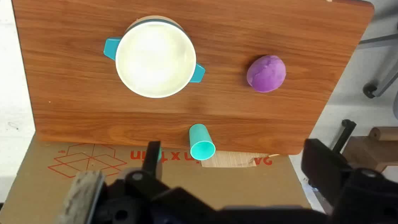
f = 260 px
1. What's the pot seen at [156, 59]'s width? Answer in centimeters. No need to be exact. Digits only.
12
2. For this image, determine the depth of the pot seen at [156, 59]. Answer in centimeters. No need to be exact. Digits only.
44
